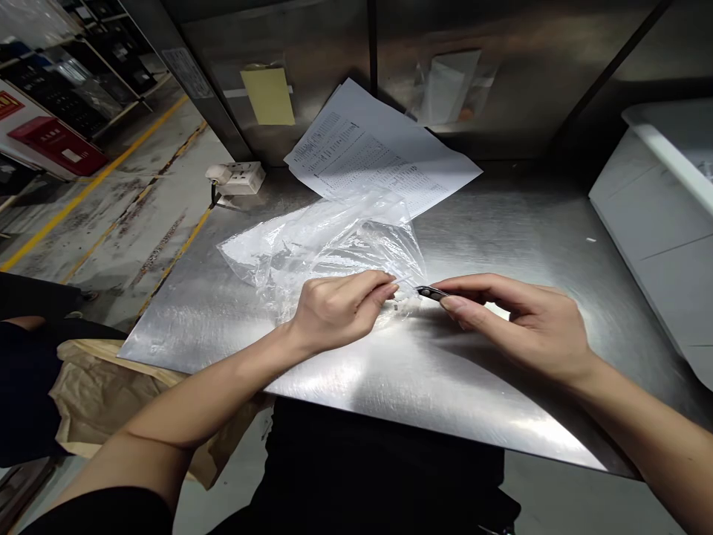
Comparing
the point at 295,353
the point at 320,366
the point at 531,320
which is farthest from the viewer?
the point at 320,366

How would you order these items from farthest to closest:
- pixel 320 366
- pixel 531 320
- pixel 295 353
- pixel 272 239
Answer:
1. pixel 272 239
2. pixel 320 366
3. pixel 295 353
4. pixel 531 320

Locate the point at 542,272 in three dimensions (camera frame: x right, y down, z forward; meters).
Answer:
(0.240, 0.009, 0.342)

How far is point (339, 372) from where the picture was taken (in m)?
0.284

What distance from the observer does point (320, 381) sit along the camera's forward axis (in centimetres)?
27.9

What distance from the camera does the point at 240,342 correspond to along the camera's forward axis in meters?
0.308

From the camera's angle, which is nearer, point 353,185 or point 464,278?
point 464,278

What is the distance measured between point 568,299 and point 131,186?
289.1 cm

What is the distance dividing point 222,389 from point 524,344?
27.9 centimetres

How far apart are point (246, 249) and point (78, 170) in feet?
9.640

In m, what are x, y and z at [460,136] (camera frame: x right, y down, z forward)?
(0.168, -0.285, 0.401)

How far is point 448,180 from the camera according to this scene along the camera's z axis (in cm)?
42.5

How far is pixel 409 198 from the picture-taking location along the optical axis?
425 mm

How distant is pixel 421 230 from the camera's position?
1.262 ft

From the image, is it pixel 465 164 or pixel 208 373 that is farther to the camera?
pixel 465 164

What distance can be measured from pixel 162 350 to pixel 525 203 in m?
0.629

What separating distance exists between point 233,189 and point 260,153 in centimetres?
13.2

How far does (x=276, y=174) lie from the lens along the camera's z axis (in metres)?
0.489

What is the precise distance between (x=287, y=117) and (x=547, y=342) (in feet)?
1.661

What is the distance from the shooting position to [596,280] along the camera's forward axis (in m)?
0.335

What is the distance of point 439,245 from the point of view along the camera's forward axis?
371mm

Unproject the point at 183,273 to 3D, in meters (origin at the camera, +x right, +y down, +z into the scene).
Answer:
(-0.308, 0.014, 0.370)

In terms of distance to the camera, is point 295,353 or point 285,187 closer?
point 295,353
